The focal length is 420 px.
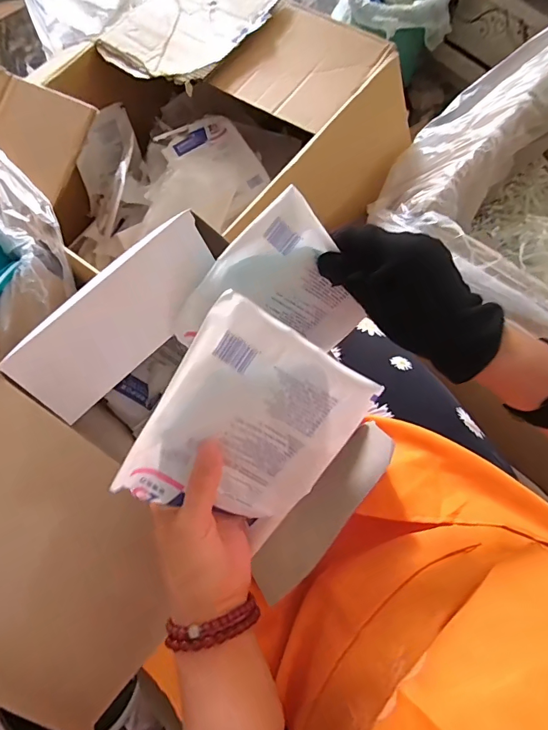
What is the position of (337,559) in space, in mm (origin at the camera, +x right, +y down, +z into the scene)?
(57, 174, 380)

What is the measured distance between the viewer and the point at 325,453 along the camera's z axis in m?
0.297

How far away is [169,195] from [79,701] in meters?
0.634

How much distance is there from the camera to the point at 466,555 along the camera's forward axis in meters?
0.341

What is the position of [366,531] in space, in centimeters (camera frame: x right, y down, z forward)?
(8.5, 15.3, 38.8)

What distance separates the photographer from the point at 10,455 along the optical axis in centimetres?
32.8

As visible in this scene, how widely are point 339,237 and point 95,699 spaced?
0.438 m

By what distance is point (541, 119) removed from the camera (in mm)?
615

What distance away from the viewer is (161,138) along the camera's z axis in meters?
0.687

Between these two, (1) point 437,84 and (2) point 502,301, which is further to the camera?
(1) point 437,84

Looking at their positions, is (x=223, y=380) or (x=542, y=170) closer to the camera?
(x=223, y=380)

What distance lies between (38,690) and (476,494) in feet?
1.361

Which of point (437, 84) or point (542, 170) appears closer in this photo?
point (542, 170)

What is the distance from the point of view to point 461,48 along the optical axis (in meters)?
1.150

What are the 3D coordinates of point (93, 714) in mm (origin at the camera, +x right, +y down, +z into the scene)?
(-155, 300, 364)

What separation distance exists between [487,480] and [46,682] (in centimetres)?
42.5

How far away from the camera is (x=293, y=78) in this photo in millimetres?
629

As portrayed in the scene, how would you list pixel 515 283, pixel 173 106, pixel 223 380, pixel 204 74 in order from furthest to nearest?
pixel 173 106 > pixel 204 74 > pixel 515 283 > pixel 223 380

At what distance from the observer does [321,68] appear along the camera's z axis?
2.054ft

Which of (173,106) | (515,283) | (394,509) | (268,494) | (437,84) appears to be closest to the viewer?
(268,494)

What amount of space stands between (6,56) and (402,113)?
4.741 ft

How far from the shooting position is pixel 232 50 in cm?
63.8

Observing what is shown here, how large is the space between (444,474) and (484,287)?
231 millimetres
